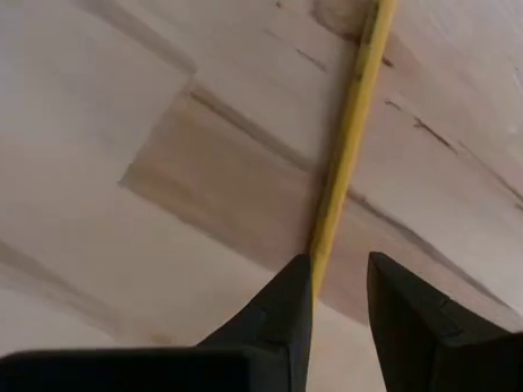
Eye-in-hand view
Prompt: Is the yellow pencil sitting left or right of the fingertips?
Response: Right

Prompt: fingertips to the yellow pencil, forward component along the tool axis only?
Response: 2.5 cm

